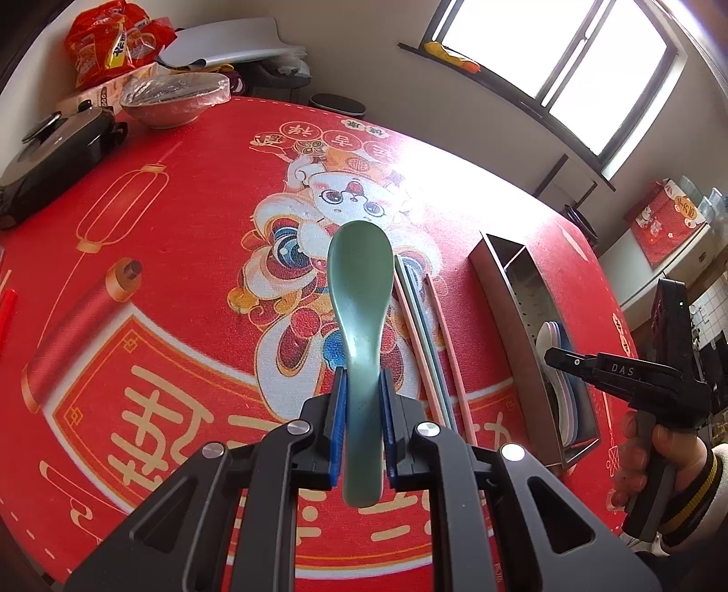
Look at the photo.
**Question:** How far back from the lens is the green spoon @ (361, 296)?
**Answer:** The picture puts the green spoon @ (361, 296) at a depth of 13.9 cm.

**Question:** distance camera point (463, 456)
**Answer:** From the look of it, point (463, 456) is 6.4 cm from the camera.

**Question:** How far does point (253, 472) lie from the point of view of this shot?
**Answer:** From where the picture was taken, point (253, 472) is about 5.7 cm away.

**Question:** I'm trying to figure out how much farther back point (388, 317) is than point (440, 456). Any idea?
**Answer:** Depth-wise, point (388, 317) exceeds point (440, 456) by 18.2 cm.

**Question:** Depth-wise, point (191, 181) or point (306, 529): which comes first?
**Answer:** In the depth comparison of point (191, 181) and point (306, 529), the closer one is point (306, 529).

**Question:** What's the distance from my viewpoint to point (564, 315)?
**Answer:** The distance between the camera and point (564, 315) comes out to 35.8 cm.

